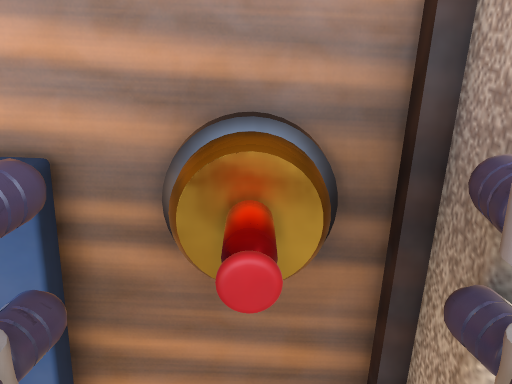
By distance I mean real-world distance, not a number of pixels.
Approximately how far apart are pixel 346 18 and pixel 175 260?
0.589 feet

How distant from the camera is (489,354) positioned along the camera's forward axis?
0.183 meters

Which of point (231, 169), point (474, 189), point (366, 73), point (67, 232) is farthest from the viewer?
point (67, 232)

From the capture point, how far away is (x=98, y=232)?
30.6cm

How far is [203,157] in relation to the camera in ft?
0.825

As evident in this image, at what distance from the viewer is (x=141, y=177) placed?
0.964 ft

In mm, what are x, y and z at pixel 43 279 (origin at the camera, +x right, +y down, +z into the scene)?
(-127, 52, 287)

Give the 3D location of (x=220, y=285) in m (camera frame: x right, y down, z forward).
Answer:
(-0.014, 0.038, 0.197)

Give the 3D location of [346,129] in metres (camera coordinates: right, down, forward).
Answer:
(0.053, -0.037, 0.285)

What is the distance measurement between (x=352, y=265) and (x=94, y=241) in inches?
6.59

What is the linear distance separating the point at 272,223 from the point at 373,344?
0.149 m

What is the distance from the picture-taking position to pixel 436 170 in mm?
273

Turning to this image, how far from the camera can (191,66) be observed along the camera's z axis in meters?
0.272

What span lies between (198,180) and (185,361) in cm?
15.6

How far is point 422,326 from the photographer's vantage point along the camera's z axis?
0.300 m

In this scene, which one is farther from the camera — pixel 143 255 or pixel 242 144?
pixel 143 255

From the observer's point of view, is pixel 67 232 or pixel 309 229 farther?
pixel 67 232

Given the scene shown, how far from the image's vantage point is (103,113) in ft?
0.920

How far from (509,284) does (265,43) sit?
0.172 meters

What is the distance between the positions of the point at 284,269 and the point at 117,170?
11.7 cm

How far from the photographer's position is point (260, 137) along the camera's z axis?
253mm

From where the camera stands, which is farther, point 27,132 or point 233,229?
point 27,132

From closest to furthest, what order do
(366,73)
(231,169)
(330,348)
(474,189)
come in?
(474,189) < (231,169) < (366,73) < (330,348)
